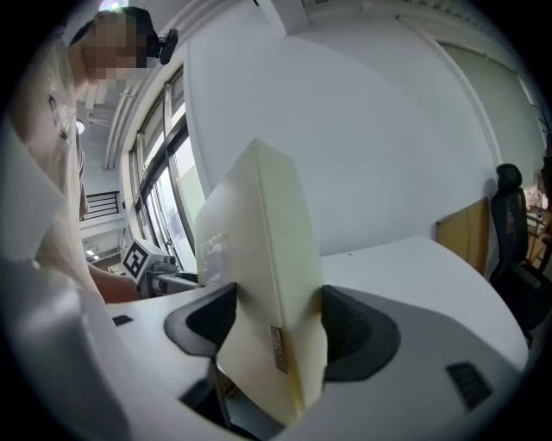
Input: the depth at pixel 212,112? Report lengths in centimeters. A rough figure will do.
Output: Looks like 82 centimeters.
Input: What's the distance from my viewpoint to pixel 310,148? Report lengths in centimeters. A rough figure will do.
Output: About 64 centimeters.
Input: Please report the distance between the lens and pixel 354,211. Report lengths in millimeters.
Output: It's 618 millimeters away.
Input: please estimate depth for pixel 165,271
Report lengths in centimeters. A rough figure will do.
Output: 20 centimeters, roughly.
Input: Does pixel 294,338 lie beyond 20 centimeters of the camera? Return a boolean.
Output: false
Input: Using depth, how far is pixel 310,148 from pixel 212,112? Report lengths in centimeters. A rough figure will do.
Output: Estimated: 88 centimeters.
